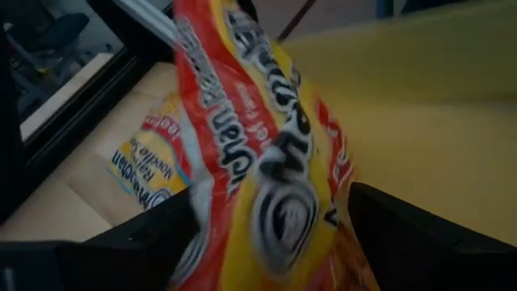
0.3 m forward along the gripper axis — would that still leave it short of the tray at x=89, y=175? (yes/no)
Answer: no
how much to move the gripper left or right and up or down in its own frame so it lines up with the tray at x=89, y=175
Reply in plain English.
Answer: Move the gripper 0.191 m left and 0.065 m down.
